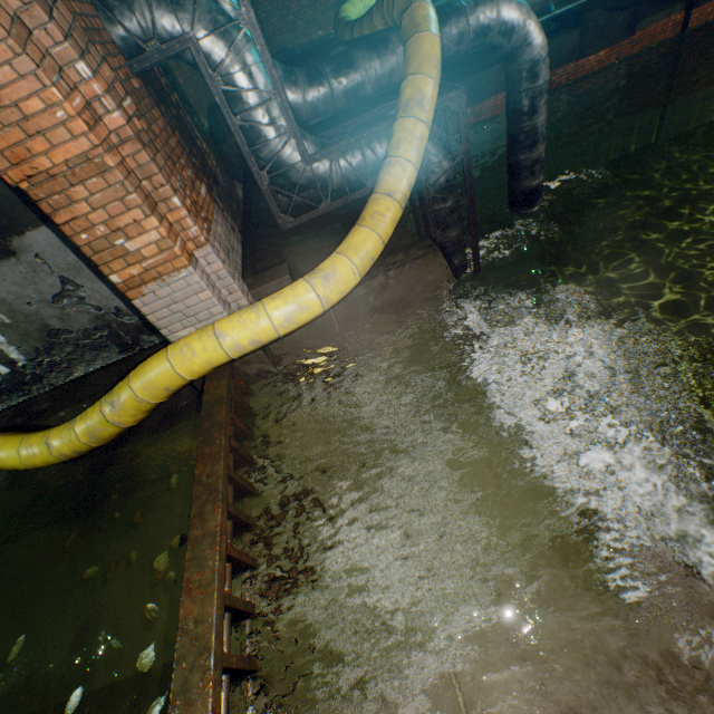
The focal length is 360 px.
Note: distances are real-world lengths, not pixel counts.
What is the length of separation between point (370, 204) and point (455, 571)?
3.46 m

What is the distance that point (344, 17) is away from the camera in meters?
6.61

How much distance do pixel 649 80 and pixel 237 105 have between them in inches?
553

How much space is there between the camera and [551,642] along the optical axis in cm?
195

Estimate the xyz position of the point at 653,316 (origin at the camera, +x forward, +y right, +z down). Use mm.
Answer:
(9242, 7668, -1054)

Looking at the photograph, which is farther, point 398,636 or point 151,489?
point 151,489

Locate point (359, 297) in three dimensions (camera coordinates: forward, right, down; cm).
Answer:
(425, 3, -71)

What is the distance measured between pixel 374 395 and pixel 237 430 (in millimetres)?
1395

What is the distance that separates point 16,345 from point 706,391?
11.4m

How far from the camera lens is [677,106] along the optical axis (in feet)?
38.6

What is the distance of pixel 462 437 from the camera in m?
3.28

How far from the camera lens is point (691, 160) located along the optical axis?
12117 mm

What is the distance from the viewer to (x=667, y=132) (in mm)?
12266

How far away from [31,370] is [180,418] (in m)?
1.91

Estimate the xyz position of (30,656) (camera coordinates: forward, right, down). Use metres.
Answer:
(2.99, -2.74, 2.51)

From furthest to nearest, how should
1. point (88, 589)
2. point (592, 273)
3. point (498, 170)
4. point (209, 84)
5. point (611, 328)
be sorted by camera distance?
1. point (498, 170)
2. point (592, 273)
3. point (611, 328)
4. point (209, 84)
5. point (88, 589)

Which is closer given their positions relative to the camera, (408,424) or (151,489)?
(408,424)

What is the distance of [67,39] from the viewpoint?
227 centimetres

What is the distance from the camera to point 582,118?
11312 mm

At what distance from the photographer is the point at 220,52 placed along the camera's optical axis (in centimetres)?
362

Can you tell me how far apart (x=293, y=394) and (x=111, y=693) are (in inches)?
103

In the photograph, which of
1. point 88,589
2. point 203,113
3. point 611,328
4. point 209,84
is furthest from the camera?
point 611,328

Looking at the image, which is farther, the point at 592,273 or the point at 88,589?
the point at 592,273
